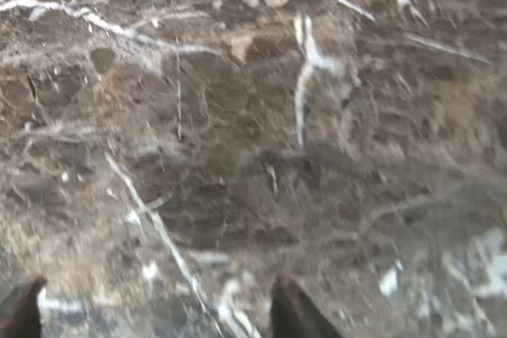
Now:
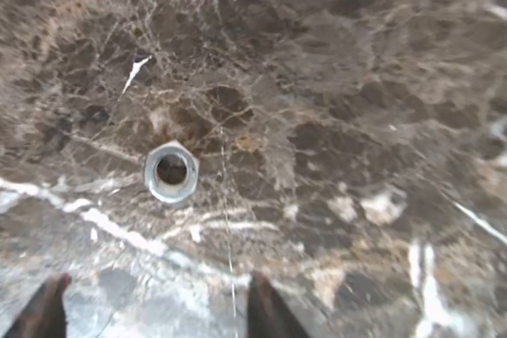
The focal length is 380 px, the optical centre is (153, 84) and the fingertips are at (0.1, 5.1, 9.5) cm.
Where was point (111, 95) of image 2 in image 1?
out of view
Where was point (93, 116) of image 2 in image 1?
out of view
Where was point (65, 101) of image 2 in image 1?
out of view
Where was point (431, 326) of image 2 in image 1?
[312, 68]
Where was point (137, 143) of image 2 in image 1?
out of view
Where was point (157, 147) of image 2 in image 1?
out of view
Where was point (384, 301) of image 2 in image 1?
[279, 54]
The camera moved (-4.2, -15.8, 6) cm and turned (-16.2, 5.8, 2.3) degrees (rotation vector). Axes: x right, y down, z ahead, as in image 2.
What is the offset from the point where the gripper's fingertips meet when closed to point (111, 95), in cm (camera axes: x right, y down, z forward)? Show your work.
In image 1: out of view, so can't triangulate
Depth ≈ 16.2 cm
Right of the camera = (x − centre x) × depth ÷ focal length = (111 − 153) × 16.2 ÷ 380 = -1.8 cm
Down from the camera = (y − centre y) × depth ÷ focal length = (95 − 84) × 16.2 ÷ 380 = 0.5 cm
From the fingertips = (right, down, depth) − fingertips = (-1.8, 0.5, 16.2) − (0.1, 5.1, 9.5) = (-1.9, -4.6, 6.7) cm
Would the fingertips close on that exact spot? no
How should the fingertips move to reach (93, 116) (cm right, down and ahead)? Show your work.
In image 1: out of view, so can't triangulate
Depth ≈ 16.3 cm
Right of the camera = (x − centre x) × depth ÷ focal length = (93 − 153) × 16.3 ÷ 380 = -2.6 cm
Down from the camera = (y − centre y) × depth ÷ focal length = (116 − 84) × 16.3 ÷ 380 = 1.4 cm
From the fingertips = (right, down, depth) − fingertips = (-2.6, 1.4, 16.3) − (0.1, 5.1, 9.5) = (-2.7, -3.7, 6.8) cm
Would the fingertips close on that exact spot? no
